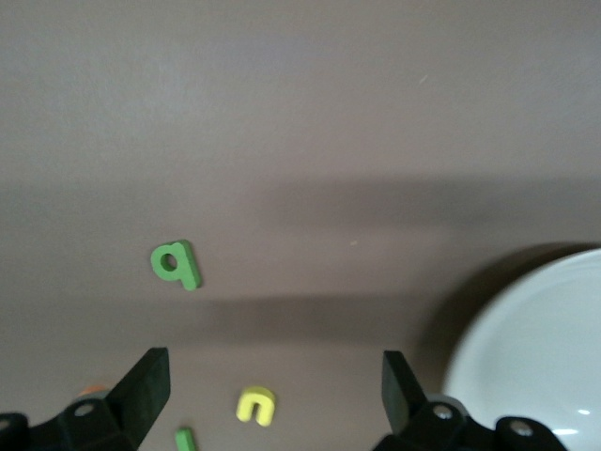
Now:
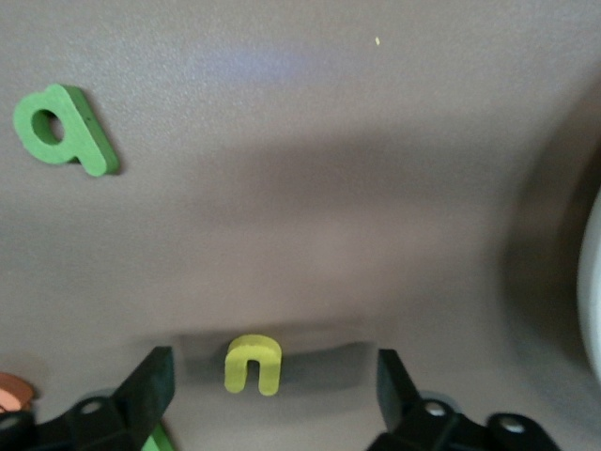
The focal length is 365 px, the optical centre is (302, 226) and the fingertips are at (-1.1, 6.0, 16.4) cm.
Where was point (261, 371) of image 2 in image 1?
[262, 411]
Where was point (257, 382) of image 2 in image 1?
[258, 417]
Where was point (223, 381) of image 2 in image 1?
[236, 412]
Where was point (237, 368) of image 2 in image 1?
[246, 406]
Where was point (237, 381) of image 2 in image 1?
[245, 415]
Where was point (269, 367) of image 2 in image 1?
[266, 409]
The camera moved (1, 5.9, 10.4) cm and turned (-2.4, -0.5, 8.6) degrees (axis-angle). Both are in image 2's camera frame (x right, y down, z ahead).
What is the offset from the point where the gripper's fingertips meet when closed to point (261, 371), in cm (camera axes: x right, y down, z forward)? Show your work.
In image 1: (262, 411)
Lens distortion: small
Corrected for the turn = (262, 411) rotated by (2.4, 0.5, -8.6) degrees = (292, 396)
Disparity in x = 292 - 261 = 31 px
Pixels from centre = 292 - 302 = -10 px
Depth = (focal length · move right - pixels from centre · move ahead) / disparity = (365 · 1 - (-10) · 10.4) / 31 = (365 - (-104)) / 31 = 469 / 31 = 15.1 cm
Right of the camera = (x - centre x) · depth / focal length = (261 - 302) · 15.1 / 365 = -1.7 cm
Down from the camera = (y - centre y) · depth / focal length = (371 - 226) · 15.1 / 365 = 6.0 cm
Offset = (right, down, depth) - fingertips = (-1.7, 6.0, 15.1) - (-1.1, 6.0, 16.4) = (-0.6, 0.0, -1.3) cm
Between the fingers? yes
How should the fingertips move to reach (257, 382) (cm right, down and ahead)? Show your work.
In image 1: (258, 417)
Lens distortion: small
Corrected for the turn = (258, 417) rotated by (2.4, 0.5, -8.6) degrees = (289, 402)
Disparity in x = 289 - 257 = 32 px
Pixels from centre = 289 - 302 = -13 px
Depth = (focal length · move right - pixels from centre · move ahead) / disparity = (365 · 1 - (-13) · 10.4) / 32 = (365 - (-135.2)) / 32 = 500.2 / 32 = 15.6 cm
Right of the camera = (x - centre x) · depth / focal length = (257 - 302) · 15.6 / 365 = -1.9 cm
Down from the camera = (y - centre y) · depth / focal length = (382 - 226) · 15.6 / 365 = 6.7 cm
Offset = (right, down, depth) - fingertips = (-1.9, 6.7, 15.6) - (-1.1, 6.0, 16.4) = (-0.8, 0.7, -0.8) cm
Between the fingers? yes
